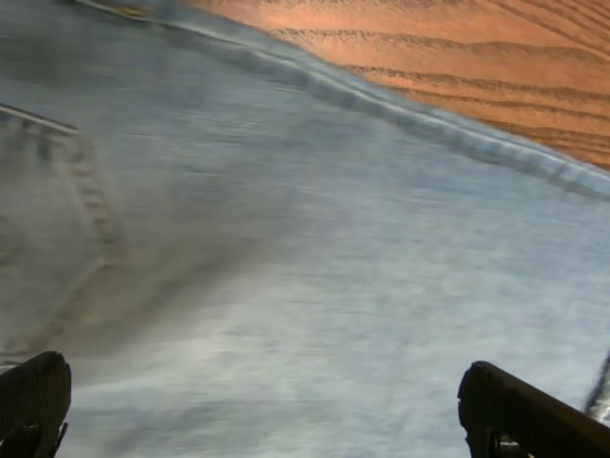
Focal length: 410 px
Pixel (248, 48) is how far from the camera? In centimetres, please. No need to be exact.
Looks like 18 cm.
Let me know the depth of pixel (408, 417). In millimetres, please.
Maybe 279 mm.
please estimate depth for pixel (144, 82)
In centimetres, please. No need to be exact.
17 cm from the camera.
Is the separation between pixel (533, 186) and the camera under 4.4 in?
No.
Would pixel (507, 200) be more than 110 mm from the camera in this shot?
Yes.
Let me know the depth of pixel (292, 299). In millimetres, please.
I'd estimate 224 mm.
